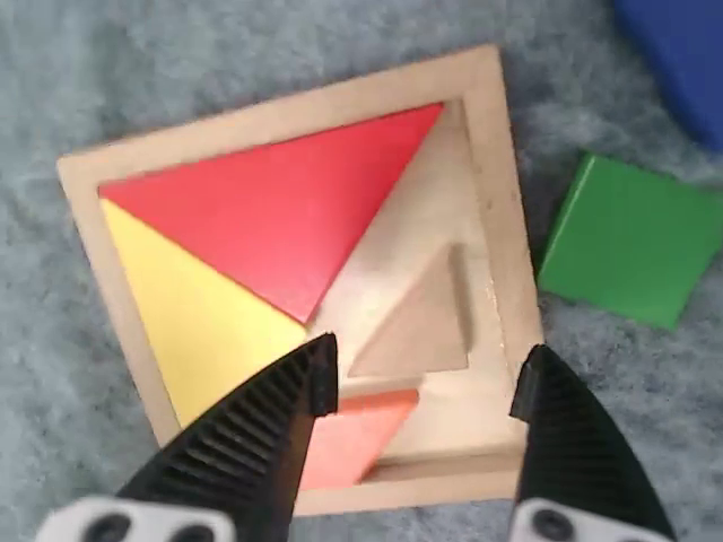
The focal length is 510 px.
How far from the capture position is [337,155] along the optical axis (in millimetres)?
133

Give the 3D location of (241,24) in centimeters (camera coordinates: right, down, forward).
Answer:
(-3.0, -6.4, 13.6)

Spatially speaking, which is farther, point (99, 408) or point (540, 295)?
point (99, 408)

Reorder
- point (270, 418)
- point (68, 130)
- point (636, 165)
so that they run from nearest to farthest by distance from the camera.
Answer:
point (270, 418) → point (636, 165) → point (68, 130)

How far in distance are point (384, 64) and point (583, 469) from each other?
0.102m

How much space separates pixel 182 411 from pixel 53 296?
60 millimetres

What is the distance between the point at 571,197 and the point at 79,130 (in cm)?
14.0

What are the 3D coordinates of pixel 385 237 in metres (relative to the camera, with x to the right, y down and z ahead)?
(0.008, -0.008, 0.143)

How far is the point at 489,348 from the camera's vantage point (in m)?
0.149

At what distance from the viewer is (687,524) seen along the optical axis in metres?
0.155

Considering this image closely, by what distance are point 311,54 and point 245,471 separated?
4.03 inches

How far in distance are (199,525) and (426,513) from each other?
12.2cm

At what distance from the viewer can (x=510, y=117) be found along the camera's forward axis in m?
0.130

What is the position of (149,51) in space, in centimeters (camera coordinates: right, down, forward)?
(-5.7, -5.9, 14.3)

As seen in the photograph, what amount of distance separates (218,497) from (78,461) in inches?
5.94

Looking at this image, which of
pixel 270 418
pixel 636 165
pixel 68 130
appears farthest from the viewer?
pixel 68 130

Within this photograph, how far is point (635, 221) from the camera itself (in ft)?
0.407

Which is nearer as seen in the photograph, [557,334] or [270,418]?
[270,418]

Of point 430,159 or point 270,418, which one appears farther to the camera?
point 430,159

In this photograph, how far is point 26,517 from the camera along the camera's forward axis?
211 mm

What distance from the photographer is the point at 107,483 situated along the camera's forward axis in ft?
0.645

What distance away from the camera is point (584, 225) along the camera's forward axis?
0.416 ft

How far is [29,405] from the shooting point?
7.60 inches
